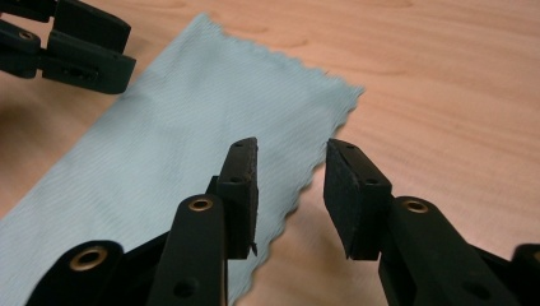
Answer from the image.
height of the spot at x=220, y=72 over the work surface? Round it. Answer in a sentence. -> It's 0.00 metres up.
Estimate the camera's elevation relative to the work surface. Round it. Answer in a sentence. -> The camera is at 0.12 metres.
